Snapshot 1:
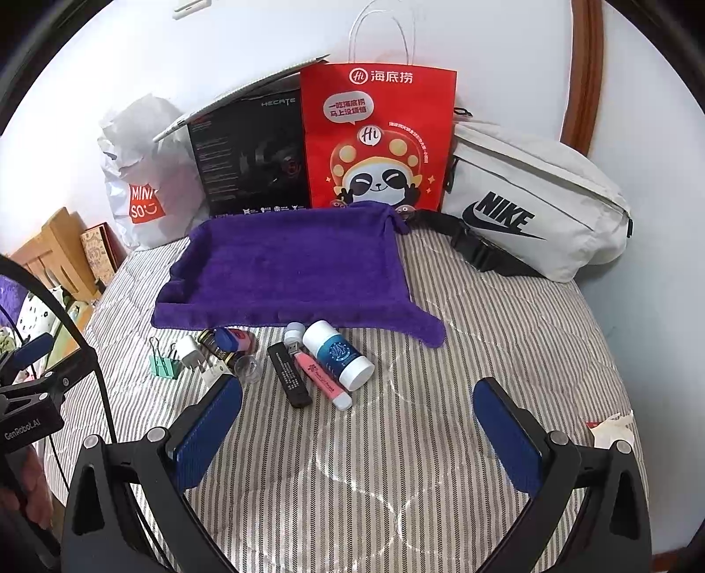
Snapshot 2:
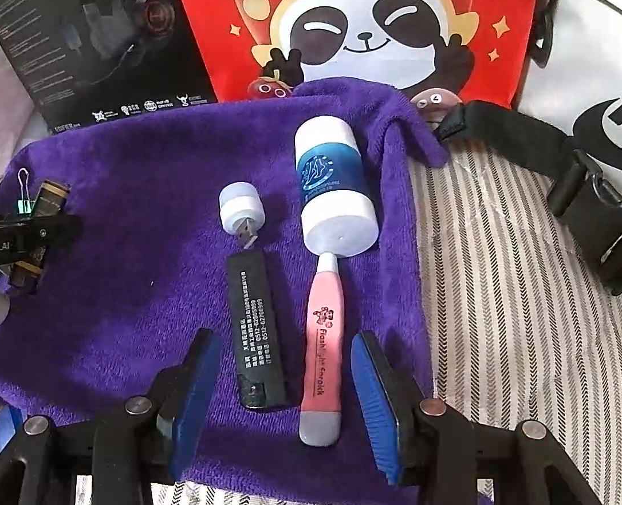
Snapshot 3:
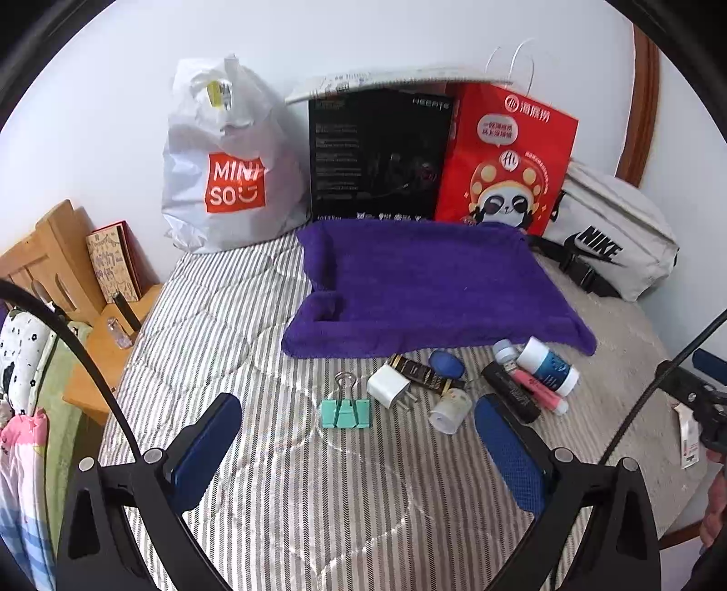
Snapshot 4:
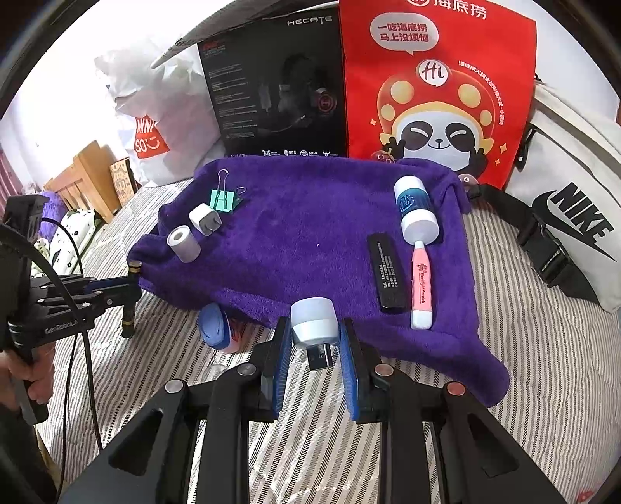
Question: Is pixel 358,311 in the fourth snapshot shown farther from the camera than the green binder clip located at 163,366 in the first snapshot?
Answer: Nope

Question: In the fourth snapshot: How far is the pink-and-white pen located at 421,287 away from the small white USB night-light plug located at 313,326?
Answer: 112mm

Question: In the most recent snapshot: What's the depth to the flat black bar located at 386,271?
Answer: 191mm

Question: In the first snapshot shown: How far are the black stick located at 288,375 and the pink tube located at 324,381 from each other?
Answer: 39mm

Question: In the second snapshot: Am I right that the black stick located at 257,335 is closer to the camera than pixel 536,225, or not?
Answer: Yep

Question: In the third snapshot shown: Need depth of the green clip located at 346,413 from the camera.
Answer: 231mm

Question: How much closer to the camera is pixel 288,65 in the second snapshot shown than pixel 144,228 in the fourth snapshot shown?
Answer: 97mm

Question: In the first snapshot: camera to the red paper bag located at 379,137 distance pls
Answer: 360mm

